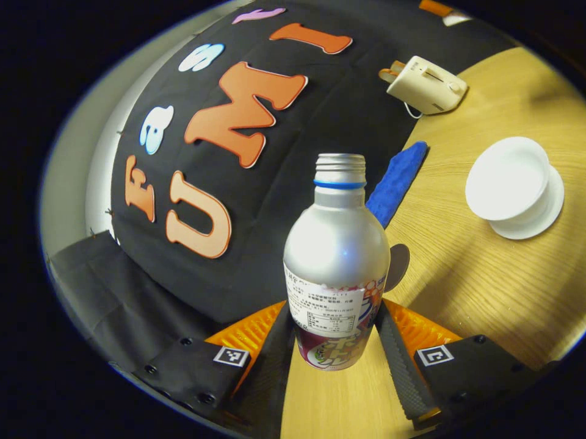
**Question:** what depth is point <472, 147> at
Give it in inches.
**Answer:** 6.4 inches.

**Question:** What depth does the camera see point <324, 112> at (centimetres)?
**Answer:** 43.8 centimetres.

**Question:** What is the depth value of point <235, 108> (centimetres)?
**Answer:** 44.8 centimetres.

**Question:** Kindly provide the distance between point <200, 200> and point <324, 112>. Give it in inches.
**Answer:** 17.7 inches.

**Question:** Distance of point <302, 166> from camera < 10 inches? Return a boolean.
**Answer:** False

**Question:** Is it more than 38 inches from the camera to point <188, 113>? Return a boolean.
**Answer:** False

